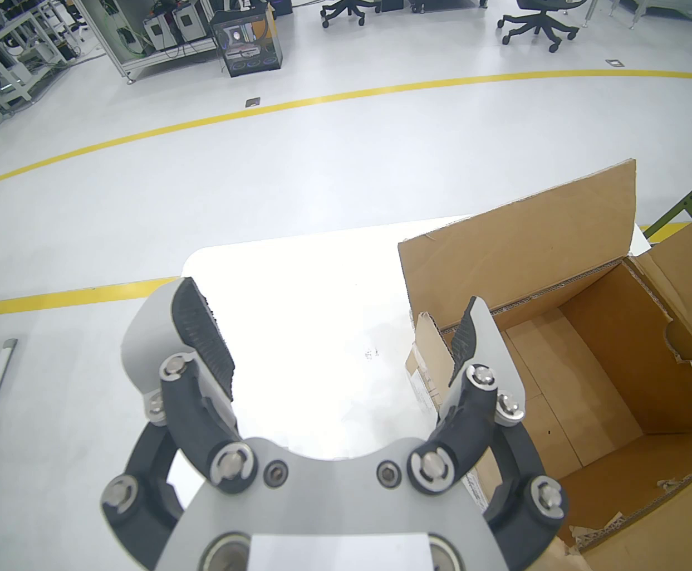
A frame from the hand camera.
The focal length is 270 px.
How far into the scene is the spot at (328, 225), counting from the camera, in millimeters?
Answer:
1382
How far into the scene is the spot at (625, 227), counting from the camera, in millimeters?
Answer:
317
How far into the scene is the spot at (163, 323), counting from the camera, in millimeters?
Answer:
90
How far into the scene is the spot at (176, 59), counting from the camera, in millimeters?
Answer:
2496
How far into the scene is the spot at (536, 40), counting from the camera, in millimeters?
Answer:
2239
